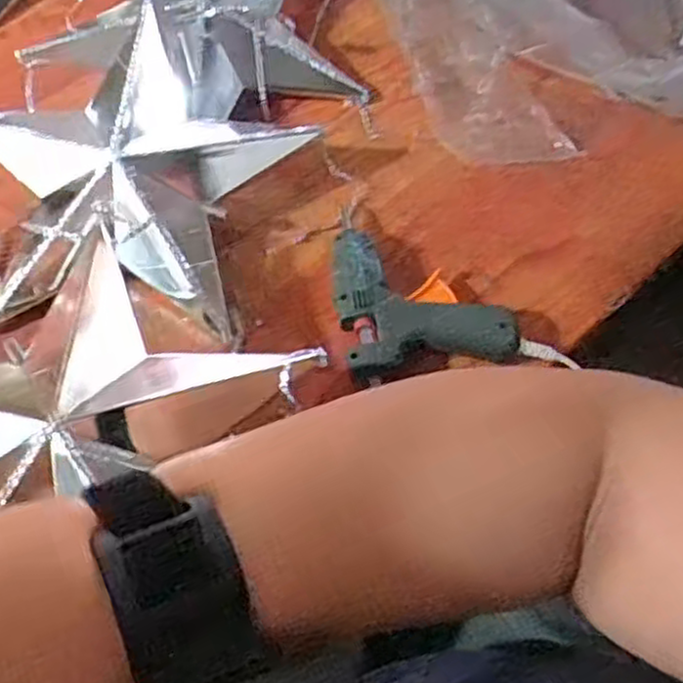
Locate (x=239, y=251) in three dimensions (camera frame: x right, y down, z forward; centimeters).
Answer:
(-7.3, -6.5, 53.4)

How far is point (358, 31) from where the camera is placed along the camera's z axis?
632 millimetres

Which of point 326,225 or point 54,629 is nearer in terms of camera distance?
point 54,629

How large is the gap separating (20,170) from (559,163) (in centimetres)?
38.9

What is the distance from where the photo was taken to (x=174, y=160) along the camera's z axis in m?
0.50

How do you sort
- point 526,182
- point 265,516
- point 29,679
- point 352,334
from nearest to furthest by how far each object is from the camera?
point 29,679 → point 265,516 → point 352,334 → point 526,182

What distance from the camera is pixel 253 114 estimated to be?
579 mm

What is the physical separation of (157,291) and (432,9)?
322 millimetres

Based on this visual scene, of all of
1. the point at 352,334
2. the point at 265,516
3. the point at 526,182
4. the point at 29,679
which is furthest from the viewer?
the point at 526,182

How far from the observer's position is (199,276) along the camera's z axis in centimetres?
49.2

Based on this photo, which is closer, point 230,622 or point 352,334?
point 230,622

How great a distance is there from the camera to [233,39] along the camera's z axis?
561 millimetres

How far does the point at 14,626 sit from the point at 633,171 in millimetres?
511

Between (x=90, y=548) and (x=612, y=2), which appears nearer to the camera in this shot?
(x=90, y=548)

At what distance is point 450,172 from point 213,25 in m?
0.21

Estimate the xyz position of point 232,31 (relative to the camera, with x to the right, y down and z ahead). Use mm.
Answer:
(-82, -232, 559)

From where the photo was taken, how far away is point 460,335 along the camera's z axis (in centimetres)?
49.2

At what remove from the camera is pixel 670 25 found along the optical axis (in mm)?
618

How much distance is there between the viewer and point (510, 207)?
553 mm

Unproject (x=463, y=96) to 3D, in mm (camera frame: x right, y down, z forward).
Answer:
(97, -194, 591)

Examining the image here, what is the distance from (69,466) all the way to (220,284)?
181 mm

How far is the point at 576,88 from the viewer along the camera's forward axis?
578 mm

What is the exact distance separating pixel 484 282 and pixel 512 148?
119 millimetres
